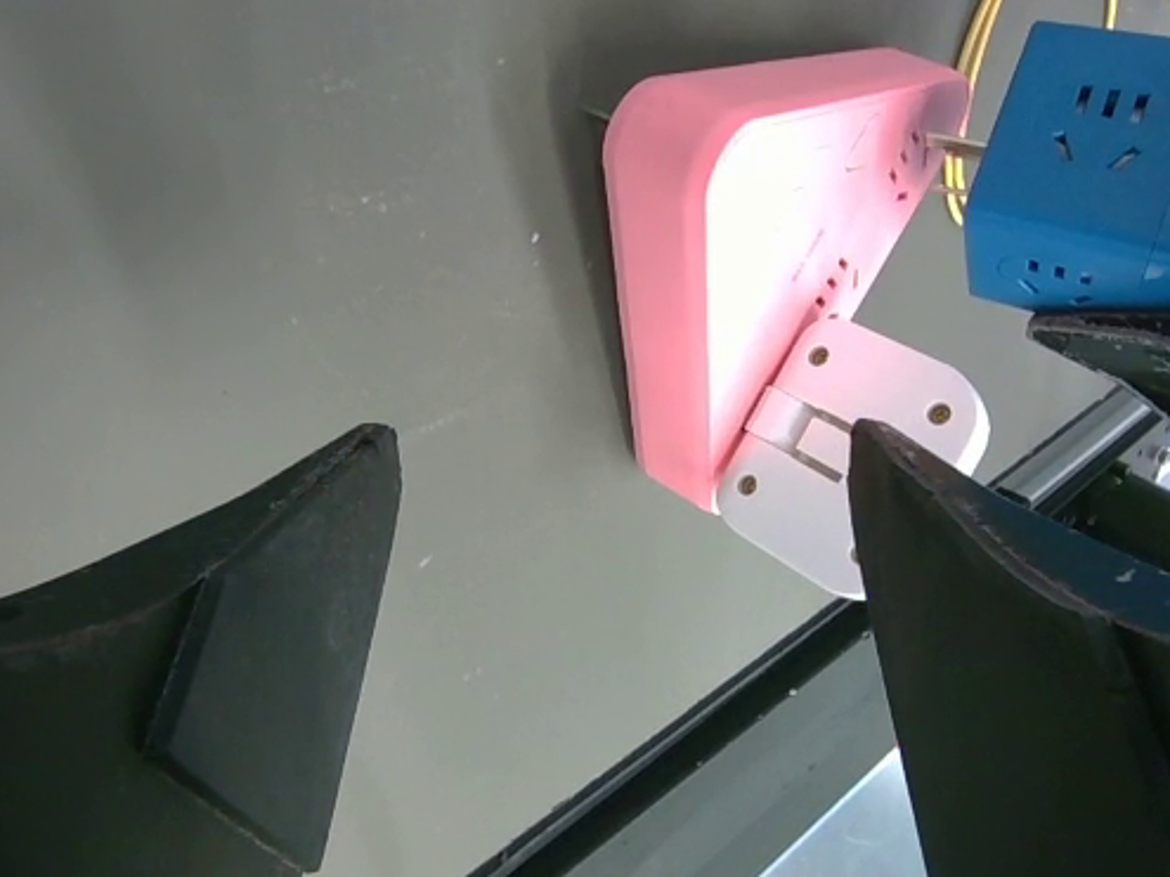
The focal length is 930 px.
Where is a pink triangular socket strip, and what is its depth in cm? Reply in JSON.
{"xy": [769, 183], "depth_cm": 21.3}
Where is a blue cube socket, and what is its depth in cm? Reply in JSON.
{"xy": [1126, 166], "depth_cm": 21.4}
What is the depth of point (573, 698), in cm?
31.7
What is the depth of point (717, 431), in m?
0.246
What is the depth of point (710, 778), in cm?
40.1
